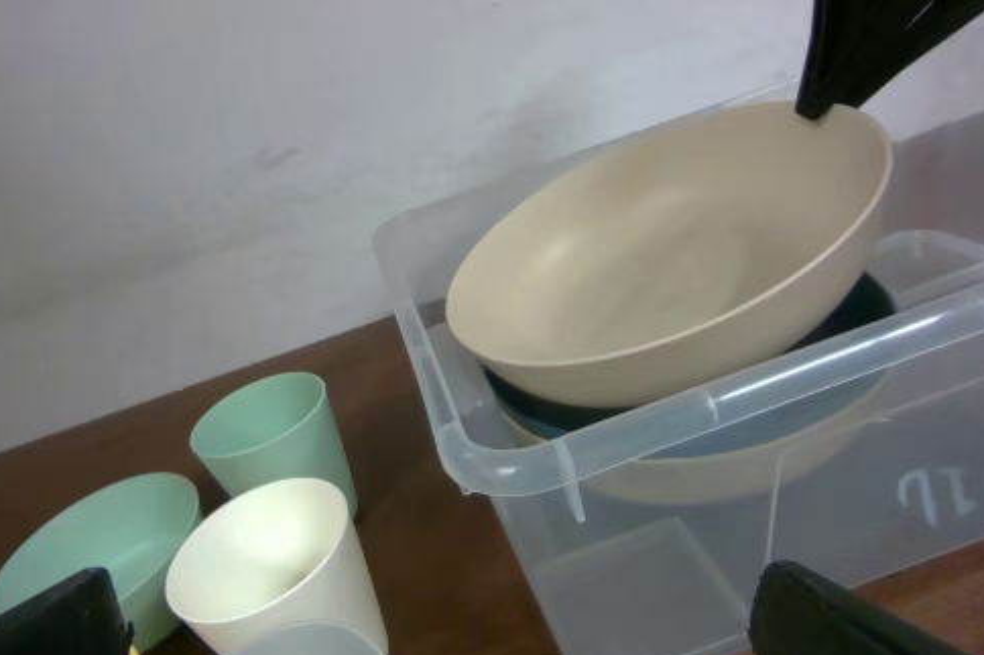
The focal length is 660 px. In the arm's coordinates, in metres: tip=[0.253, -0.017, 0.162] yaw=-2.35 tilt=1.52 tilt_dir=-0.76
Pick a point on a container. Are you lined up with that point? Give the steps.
Container: pixel (960, 460)
Spot straight below the gripper: below the image
Gap right in the image ≈ 0.158 m
Gap up in the image ≈ 0.123 m
Image right, in the arm's axes = (cos(yaw), sin(yaw)) = (cos(-2.35), sin(-2.35)) = (-0.703, -0.711)
Image up, in the arm's axes = (-sin(yaw), cos(yaw)) = (0.711, -0.703)
Move = gap right × image right + gap up × image up = 0.158 × (-0.703, -0.711) + 0.123 × (0.711, -0.703) = (-0.024, -0.199) m
New position = tip + move = (0.253, -0.017) + (-0.024, -0.199) = (0.229, -0.216) m
Distance to move = √((-0.024)² + (-0.199)²) = 0.200 m
Lined up (within 0.02 m)? 0.200 ≥ 0.02, so no
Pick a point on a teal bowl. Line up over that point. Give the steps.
Teal bowl: pixel (120, 531)
Spot straight below the gripper: below the image
Gap right in the image ≈ -0.257 m
Gap up in the image ≈ 0.243 m
Image right, in the arm's axes = (cos(yaw), sin(yaw)) = (cos(-2.35), sin(-2.35)) = (-0.703, -0.711)
Image up, in the arm's axes = (-sin(yaw), cos(yaw)) = (0.711, -0.703)
Move = gap right × image right + gap up × image up = -0.257 × (-0.703, -0.711) + 0.243 × (0.711, -0.703) = (0.353, 0.012) m
New position = tip + move = (0.253, -0.017) + (0.353, 0.012) = (0.606, -0.005) m
Distance to move = √(0.353² + 0.012²) = 0.353 m
Lined up already (within 0.02 m)? 0.353 ≥ 0.02, so no
